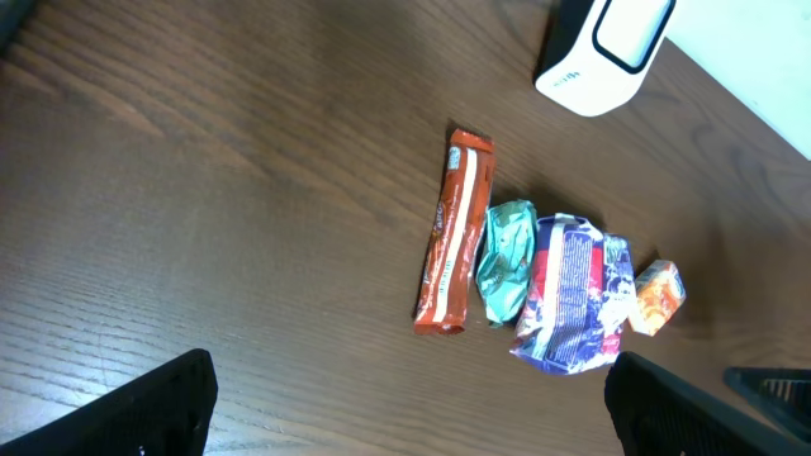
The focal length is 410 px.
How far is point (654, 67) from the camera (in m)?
0.486
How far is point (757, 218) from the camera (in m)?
0.574
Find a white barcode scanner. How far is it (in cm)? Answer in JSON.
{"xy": [606, 37], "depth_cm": 35.6}
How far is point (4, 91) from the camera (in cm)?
24.1
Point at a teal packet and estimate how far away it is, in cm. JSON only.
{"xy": [504, 265], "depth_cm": 36.3}
